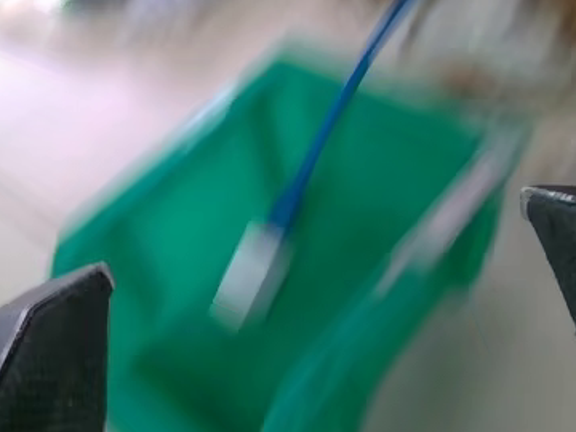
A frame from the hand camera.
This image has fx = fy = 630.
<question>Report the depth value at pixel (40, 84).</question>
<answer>0.418 m</answer>
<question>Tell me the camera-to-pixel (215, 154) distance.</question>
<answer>0.258 m</answer>
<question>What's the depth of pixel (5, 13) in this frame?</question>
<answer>0.473 m</answer>
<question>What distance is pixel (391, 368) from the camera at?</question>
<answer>0.241 m</answer>
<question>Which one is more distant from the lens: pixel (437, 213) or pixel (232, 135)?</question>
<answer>Pixel (232, 135)</answer>
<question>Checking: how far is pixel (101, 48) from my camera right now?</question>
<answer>0.433 m</answer>
